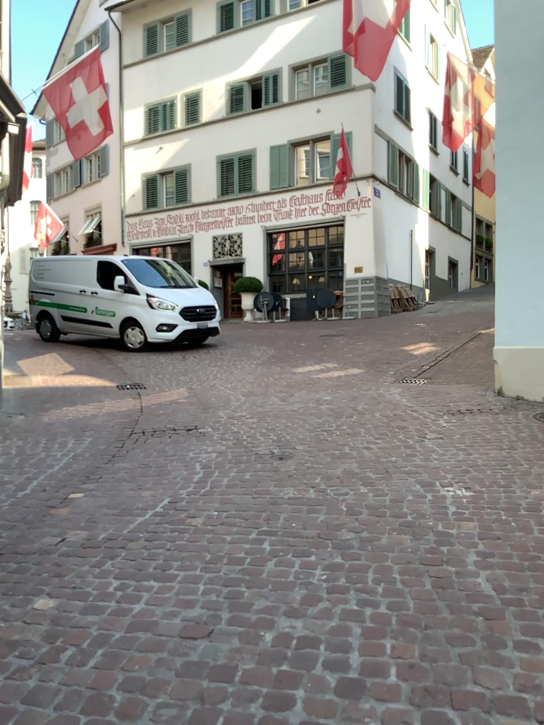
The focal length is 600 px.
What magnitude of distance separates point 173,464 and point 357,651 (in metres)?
2.48

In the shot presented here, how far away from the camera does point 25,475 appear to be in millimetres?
4148

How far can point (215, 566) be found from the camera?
273 centimetres

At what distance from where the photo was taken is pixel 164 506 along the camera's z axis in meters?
3.50

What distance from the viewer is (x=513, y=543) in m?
2.80

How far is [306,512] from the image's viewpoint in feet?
10.8

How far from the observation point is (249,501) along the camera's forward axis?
11.5 ft

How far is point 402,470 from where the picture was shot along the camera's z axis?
154 inches

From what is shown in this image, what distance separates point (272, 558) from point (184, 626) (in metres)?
0.61

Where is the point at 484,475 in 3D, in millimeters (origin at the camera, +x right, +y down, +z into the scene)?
(1322, 722, 3734)

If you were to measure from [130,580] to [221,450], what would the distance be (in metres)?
1.97

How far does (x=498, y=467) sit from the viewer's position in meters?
3.88

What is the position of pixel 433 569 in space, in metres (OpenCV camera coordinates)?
(0.69, 0.90, 2.58)

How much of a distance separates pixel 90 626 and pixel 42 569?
0.64 metres

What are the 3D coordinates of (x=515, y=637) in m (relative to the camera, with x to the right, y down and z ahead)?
(0.85, 0.97, 2.08)

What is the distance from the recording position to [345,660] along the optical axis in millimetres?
2012
